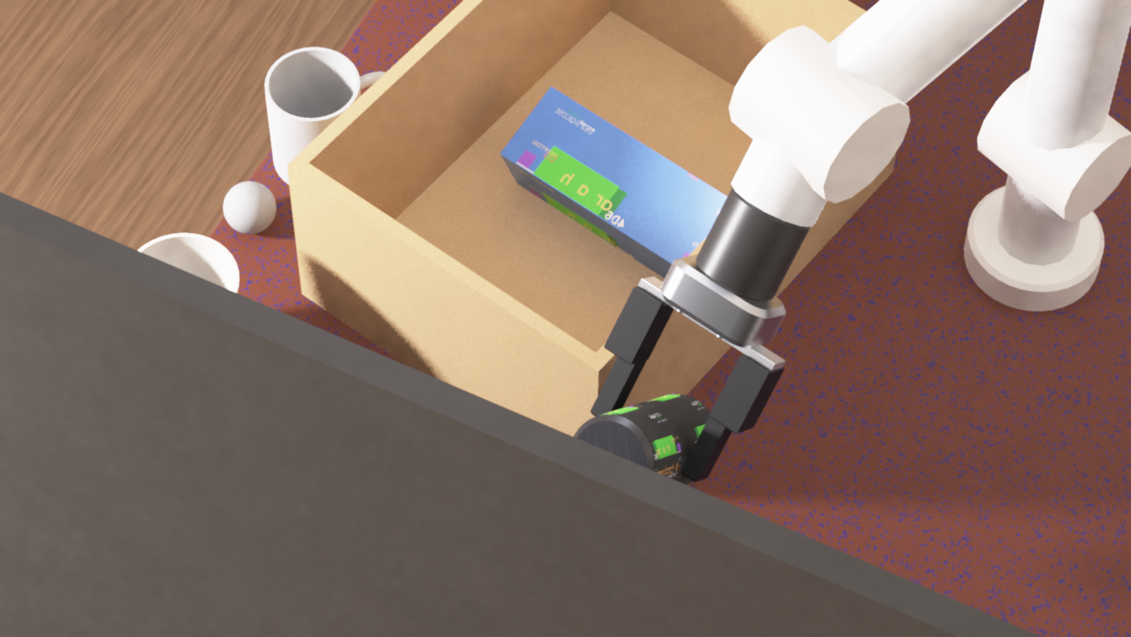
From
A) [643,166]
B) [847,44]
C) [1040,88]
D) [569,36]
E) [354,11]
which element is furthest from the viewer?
[354,11]

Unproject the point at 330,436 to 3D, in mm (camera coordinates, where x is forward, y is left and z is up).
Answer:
(1747, 138, -70)

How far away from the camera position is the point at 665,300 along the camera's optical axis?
2055 millimetres

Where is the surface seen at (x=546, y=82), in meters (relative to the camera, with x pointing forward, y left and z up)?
(2.509, 0.016, 0.199)

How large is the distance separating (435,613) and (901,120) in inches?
18.28

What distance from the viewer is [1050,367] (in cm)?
235.2

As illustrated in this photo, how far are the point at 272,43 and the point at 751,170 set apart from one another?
5.706 feet

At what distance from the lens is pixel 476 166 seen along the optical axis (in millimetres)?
2458

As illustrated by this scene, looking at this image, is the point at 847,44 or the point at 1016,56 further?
the point at 1016,56

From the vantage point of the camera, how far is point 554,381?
219.9 cm

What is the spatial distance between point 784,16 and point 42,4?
1552 mm

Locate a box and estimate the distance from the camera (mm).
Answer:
(611,183), 2361 mm

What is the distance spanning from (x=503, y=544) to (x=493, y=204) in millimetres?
724

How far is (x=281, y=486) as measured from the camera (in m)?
1.827

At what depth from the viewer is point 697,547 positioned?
164.3cm

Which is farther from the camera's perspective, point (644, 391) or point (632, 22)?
point (632, 22)

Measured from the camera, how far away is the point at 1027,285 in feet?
7.727

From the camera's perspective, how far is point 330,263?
2.314 metres
